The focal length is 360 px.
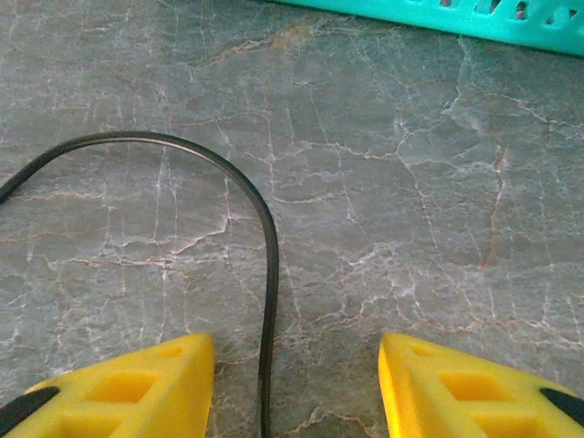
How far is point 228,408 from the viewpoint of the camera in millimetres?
93

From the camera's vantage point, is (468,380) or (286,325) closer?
(468,380)

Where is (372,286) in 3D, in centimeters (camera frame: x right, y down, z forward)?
(2.2, 2.0, 10.2)

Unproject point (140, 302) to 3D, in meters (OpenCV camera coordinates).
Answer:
(-0.044, 0.025, 0.102)

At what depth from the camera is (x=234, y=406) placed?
0.09 meters

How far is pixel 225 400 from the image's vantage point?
9.4 centimetres

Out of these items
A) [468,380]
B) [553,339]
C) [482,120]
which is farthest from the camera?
[482,120]

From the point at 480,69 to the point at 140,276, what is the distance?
13.1 centimetres

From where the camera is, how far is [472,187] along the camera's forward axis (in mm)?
111

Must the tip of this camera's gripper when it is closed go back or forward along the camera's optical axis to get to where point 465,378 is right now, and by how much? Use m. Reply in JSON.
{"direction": "back", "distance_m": 0.023}

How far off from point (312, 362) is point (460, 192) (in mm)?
67

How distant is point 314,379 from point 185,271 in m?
0.05

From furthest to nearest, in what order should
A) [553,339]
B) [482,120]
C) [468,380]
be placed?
1. [482,120]
2. [553,339]
3. [468,380]

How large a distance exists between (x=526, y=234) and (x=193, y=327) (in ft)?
0.33

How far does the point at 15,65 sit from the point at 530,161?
0.18m

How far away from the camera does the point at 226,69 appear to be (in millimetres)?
126

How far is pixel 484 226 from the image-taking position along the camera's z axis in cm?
10.7

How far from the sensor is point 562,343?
96 millimetres

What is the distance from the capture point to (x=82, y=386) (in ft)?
0.21

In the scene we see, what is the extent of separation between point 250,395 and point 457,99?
0.371 ft

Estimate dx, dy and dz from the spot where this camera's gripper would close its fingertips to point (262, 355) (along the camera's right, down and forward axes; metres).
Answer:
(-0.009, 0.003, 0.003)

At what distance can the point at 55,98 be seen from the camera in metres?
0.12

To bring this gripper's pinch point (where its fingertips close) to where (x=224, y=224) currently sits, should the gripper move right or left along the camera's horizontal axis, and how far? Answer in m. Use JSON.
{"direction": "left", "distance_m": 0.022}

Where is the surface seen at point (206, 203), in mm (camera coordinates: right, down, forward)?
(-28, -4, 111)

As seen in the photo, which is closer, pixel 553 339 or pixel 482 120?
pixel 553 339

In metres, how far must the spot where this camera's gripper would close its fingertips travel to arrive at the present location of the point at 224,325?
0.02

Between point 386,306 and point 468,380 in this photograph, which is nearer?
point 468,380
